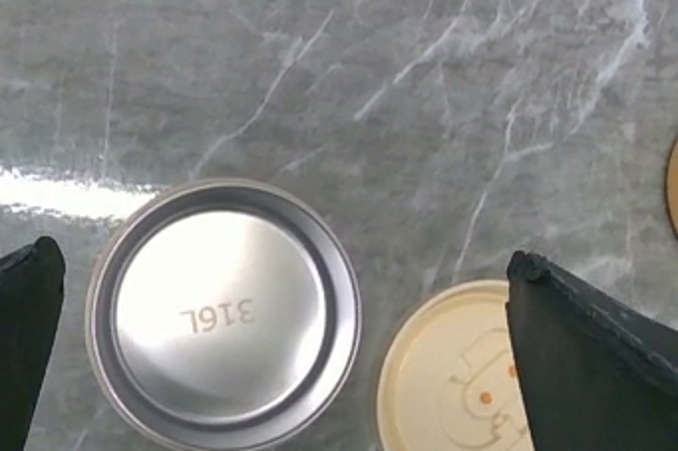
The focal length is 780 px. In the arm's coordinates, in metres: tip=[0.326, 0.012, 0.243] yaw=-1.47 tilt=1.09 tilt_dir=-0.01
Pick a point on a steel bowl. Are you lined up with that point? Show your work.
Steel bowl: at (225, 297)
Where the gripper would land, going straight down: (200, 301)
Gap right in the image ≈ 0.011 m
Gap up in the image ≈ 0.003 m
Image right, in the arm's axes = (cos(yaw), sin(yaw)) = (cos(-1.47), sin(-1.47)) = (0.101, -0.995)
Image up, in the arm's axes = (-sin(yaw), cos(yaw)) = (0.995, 0.101)
Move = gap right × image right + gap up × image up = 0.011 × (0.101, -0.995) + 0.003 × (0.995, 0.101) = (0.004, -0.011) m
Target = tip + move = (0.326, 0.012) + (0.004, -0.011) = (0.330, 0.001) m
Distance to move = √(0.004² + (-0.011)²) = 0.012 m
Lined up (within 0.02 m)? 0.012 < 0.02, so yes
